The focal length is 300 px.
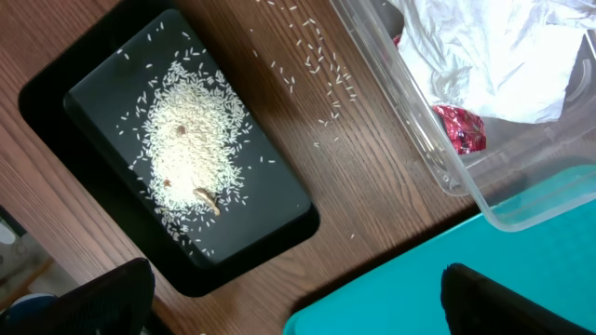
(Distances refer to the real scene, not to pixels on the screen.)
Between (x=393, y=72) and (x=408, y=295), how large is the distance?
0.264 meters

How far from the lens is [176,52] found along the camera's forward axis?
29.5 cm

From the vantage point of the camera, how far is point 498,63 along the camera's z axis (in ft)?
0.773

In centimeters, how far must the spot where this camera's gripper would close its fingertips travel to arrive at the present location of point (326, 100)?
23.4

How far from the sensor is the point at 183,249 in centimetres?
36.0

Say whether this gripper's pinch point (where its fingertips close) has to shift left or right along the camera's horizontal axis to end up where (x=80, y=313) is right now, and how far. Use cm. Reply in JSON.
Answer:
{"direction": "left", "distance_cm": 4.6}

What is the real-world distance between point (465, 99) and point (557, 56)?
102mm

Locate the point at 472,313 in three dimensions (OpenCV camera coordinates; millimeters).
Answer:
(46, 39, 80)

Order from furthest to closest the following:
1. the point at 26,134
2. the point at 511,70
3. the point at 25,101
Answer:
the point at 26,134 → the point at 25,101 → the point at 511,70

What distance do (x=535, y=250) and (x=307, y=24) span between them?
1.154 ft

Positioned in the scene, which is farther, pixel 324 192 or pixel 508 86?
pixel 324 192

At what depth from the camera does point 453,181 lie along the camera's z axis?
0.318m

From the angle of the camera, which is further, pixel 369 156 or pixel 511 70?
pixel 369 156

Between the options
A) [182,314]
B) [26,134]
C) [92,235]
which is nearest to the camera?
[26,134]

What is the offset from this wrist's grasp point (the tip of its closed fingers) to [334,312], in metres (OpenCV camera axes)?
(0.045, 0.147, 0.283)

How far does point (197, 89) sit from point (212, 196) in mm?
116

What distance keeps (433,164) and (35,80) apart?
39.3cm

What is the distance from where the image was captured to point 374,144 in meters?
0.315

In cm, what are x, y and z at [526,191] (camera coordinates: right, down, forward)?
(23.3, 2.3, 30.8)

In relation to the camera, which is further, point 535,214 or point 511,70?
point 511,70

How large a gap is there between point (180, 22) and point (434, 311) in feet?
1.416

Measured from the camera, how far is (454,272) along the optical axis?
0.089 metres

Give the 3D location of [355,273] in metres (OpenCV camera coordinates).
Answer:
(0.067, 0.126, 0.363)

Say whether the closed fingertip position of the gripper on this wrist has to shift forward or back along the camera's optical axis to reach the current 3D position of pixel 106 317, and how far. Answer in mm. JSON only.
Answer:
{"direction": "back", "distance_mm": 21}

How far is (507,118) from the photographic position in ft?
0.908

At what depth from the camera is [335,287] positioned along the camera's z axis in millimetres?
370

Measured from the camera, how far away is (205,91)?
11.99 inches
